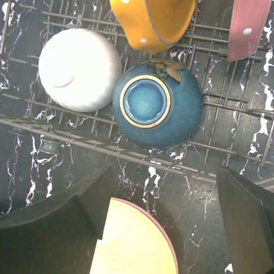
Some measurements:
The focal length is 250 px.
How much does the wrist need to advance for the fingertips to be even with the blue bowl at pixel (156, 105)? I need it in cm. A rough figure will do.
13 centimetres
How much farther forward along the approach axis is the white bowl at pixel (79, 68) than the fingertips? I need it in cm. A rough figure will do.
18 centimetres
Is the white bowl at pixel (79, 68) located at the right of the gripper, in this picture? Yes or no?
no
